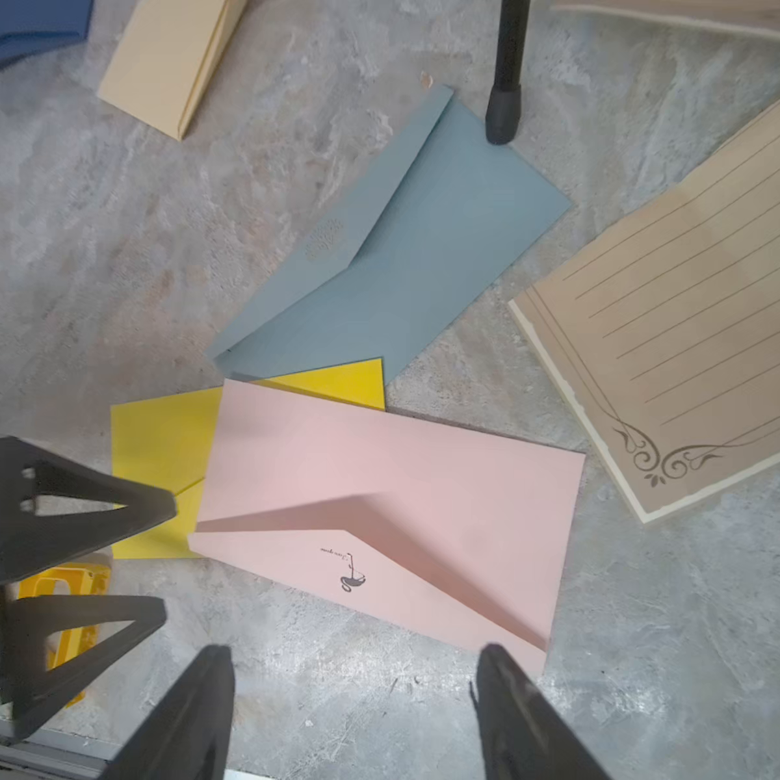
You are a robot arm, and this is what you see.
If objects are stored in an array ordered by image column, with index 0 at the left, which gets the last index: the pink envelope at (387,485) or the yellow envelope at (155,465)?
the pink envelope
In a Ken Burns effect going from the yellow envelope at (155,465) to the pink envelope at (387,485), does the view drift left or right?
right
